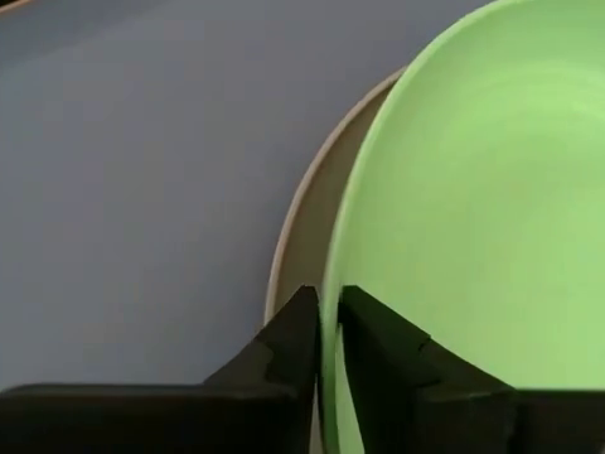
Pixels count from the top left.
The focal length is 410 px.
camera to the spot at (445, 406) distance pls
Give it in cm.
Depth: 5.1cm.
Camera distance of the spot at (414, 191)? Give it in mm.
Roughly 129mm.
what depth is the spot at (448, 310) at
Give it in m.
About 0.132m from the camera.
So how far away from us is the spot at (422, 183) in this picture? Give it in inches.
The camera is 5.1in from the spot at (422, 183).
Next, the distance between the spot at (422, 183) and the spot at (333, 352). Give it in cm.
Around 6.4cm.
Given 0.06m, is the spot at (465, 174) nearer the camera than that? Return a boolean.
False
